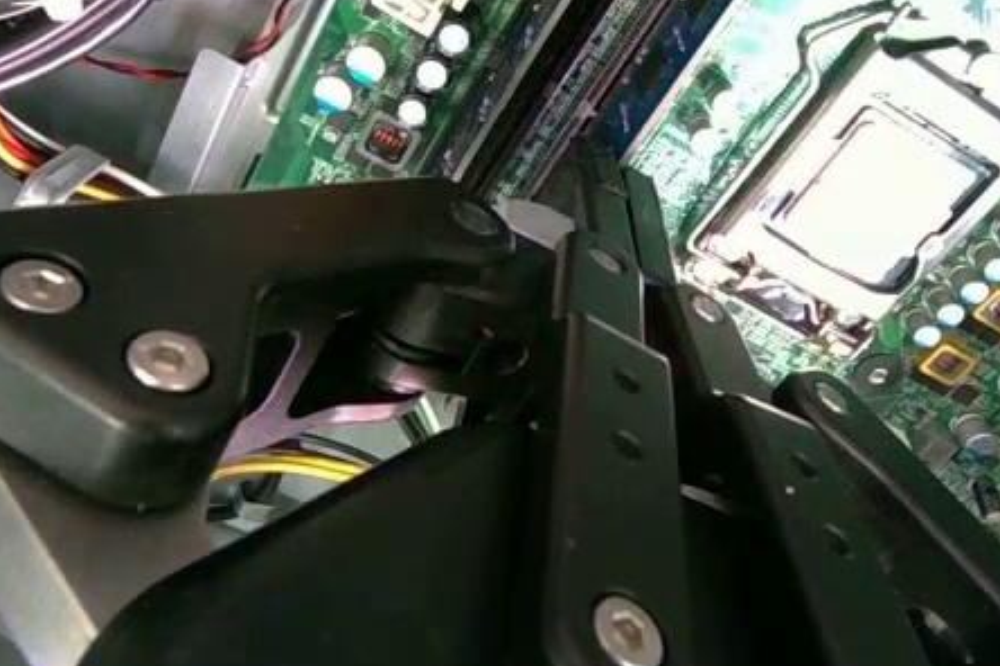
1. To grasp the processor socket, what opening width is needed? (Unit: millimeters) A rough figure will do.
66
